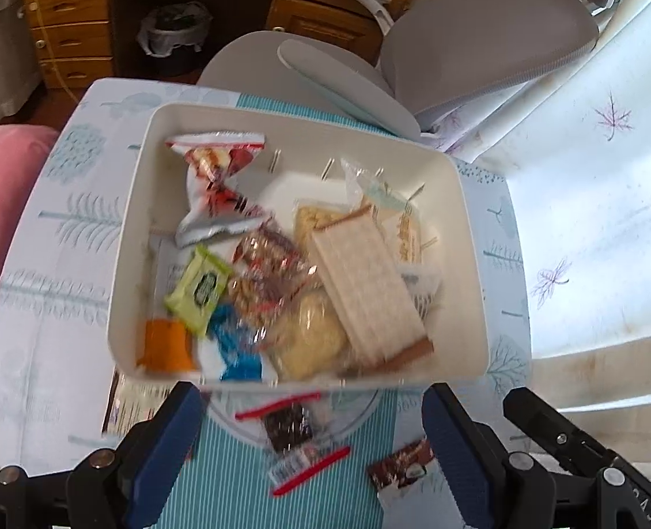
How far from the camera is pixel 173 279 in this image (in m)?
0.30

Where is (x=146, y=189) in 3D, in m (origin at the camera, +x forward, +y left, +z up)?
(0.274, 0.153, 0.068)

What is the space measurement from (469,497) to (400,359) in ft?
0.64

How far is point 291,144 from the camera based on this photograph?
1.162ft

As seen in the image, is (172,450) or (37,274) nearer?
(172,450)

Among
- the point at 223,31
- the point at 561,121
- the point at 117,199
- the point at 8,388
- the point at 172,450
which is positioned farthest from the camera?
the point at 223,31

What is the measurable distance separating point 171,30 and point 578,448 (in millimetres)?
1482

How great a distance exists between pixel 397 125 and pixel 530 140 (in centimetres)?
21.4

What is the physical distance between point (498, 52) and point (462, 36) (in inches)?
5.07

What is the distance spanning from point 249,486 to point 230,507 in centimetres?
2.8

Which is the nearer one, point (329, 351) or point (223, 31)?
point (329, 351)

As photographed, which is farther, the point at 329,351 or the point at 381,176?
the point at 381,176

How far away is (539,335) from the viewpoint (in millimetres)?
430

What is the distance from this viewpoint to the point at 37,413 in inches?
8.87

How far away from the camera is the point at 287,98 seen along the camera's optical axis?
71.3 cm

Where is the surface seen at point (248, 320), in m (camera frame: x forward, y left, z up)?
(0.292, 0.065, -0.047)

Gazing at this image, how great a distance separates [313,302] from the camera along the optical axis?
28.5cm

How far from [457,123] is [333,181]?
0.35 metres

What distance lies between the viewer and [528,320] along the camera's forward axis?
17.86 inches

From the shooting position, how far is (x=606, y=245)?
0.36 m

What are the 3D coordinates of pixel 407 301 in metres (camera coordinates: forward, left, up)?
(0.276, -0.065, -0.029)

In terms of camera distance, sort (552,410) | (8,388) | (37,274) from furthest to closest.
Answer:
(37,274) → (8,388) → (552,410)

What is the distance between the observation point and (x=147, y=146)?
0.27 metres
